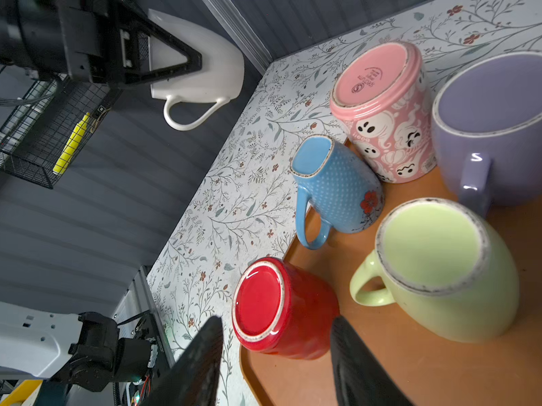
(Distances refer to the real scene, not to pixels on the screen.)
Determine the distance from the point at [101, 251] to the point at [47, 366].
Estimated: 35.0 centimeters.

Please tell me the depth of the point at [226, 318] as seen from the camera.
Somewhere near 37.1 centimeters.

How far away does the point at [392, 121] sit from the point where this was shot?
Looks like 19.9 centimeters.

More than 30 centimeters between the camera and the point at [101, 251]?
Yes.

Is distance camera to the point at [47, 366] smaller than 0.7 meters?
Yes.

